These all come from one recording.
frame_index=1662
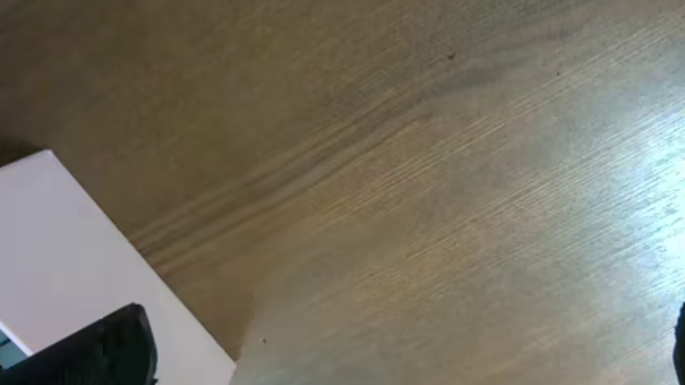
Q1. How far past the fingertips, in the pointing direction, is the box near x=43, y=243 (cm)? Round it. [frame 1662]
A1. 16

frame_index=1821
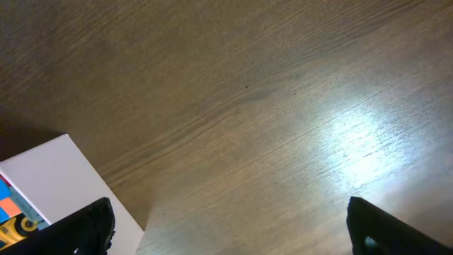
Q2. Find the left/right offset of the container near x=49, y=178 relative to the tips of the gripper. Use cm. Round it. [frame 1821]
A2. left by 20

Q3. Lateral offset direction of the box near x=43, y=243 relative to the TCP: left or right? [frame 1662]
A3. left

